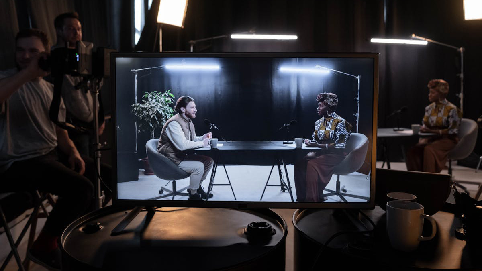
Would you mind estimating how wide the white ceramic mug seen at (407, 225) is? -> 0.4 feet
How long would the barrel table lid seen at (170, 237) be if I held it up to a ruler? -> 1.8 feet
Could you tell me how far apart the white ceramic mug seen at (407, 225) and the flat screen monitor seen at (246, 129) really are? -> 1.4 feet
